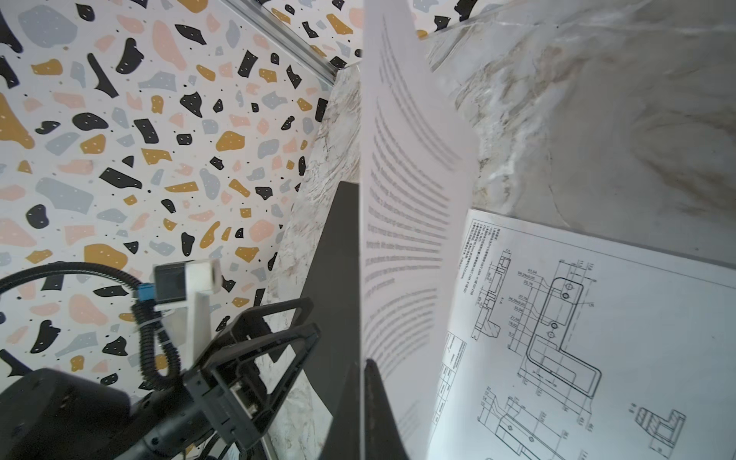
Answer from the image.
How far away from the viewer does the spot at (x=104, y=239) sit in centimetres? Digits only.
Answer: 49.5
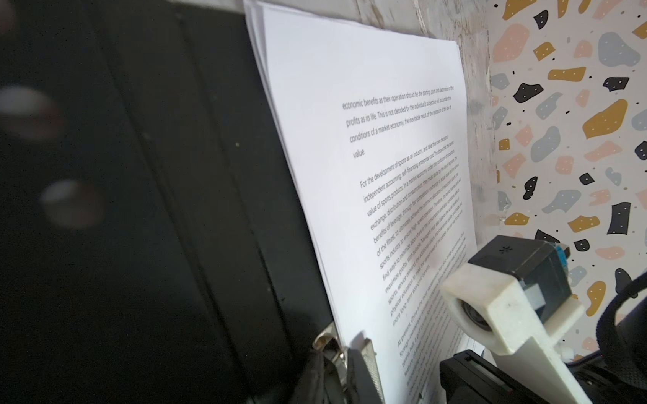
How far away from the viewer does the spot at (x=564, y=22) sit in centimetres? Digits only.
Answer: 44.4
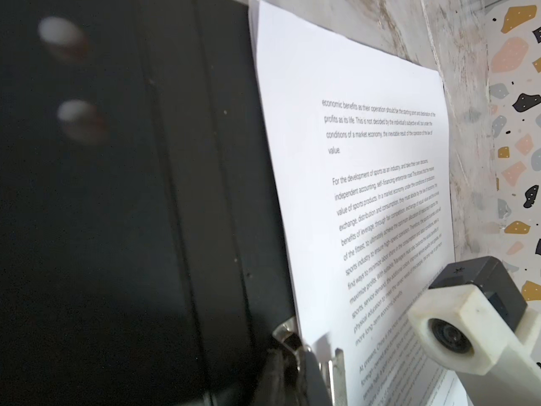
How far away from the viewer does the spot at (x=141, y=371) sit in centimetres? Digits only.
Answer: 6.7
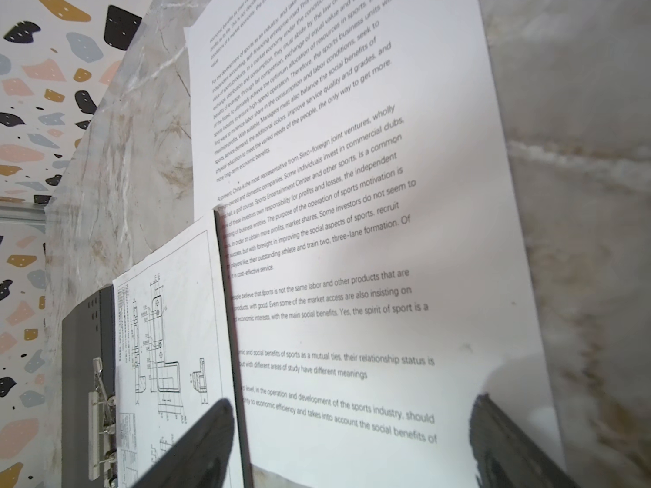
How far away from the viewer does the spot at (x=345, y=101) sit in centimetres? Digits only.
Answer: 13.6
